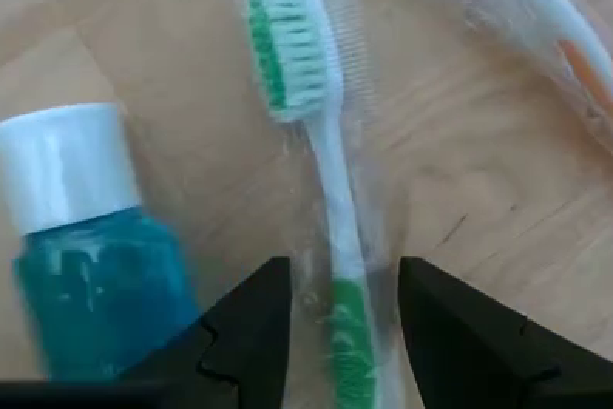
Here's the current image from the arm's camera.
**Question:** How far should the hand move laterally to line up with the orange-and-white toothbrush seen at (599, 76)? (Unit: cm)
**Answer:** 5.6 centimeters to the right, more or less.

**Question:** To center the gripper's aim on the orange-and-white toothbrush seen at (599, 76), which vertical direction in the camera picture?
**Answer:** Up, in the camera frame.

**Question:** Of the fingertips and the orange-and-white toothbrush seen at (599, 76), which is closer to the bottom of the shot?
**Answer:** The fingertips are closer to the bottom edge than the orange-and-white toothbrush seen at (599, 76).

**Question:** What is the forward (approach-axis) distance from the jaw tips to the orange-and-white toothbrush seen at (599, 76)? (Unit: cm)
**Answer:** 1.3 centimeters forward.

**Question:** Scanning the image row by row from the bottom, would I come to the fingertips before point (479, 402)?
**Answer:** No.

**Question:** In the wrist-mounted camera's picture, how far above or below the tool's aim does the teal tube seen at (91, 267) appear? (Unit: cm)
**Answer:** The teal tube seen at (91, 267) is 1.3 centimeters up.

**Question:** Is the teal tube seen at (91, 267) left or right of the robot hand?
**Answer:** Left for the teal tube seen at (91, 267).

